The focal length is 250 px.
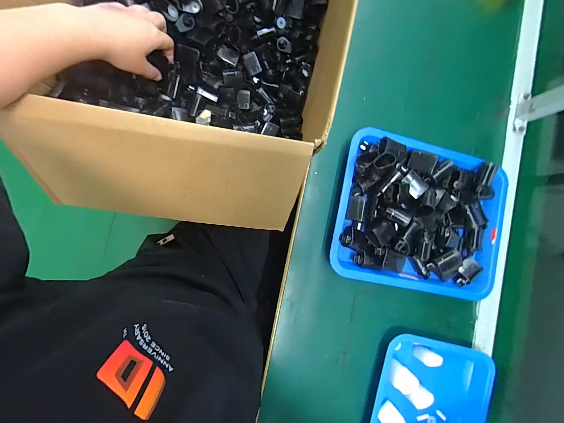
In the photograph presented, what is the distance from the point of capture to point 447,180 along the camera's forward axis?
1.572ft

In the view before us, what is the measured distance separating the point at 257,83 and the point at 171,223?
37.6 cm

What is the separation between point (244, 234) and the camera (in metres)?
0.530

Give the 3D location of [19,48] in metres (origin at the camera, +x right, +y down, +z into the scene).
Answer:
(-0.261, -0.162, 0.253)

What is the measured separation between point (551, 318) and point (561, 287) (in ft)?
0.460

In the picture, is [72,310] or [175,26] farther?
[175,26]

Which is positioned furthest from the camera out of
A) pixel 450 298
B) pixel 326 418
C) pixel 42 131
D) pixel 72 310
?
pixel 450 298

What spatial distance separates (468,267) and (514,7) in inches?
21.92

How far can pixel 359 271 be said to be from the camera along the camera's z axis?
44.6 cm

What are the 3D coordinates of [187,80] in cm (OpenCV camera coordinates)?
(-18.4, -25.5, 49.6)

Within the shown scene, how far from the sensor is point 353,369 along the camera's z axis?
0.459 metres

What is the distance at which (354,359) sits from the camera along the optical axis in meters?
0.462

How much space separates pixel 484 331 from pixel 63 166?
30.66 inches

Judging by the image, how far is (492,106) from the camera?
1.791 feet

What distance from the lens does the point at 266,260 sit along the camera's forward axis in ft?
1.796

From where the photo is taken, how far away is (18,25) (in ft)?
0.814

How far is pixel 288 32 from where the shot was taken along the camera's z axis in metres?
0.537

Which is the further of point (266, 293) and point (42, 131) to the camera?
point (266, 293)

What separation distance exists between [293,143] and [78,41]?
0.274m

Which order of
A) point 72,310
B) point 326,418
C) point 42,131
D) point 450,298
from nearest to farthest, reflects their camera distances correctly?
1. point 72,310
2. point 42,131
3. point 326,418
4. point 450,298

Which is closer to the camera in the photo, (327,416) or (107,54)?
(107,54)

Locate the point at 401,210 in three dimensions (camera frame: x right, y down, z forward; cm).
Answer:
(21.0, -0.1, 44.7)

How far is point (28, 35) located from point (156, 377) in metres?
0.350
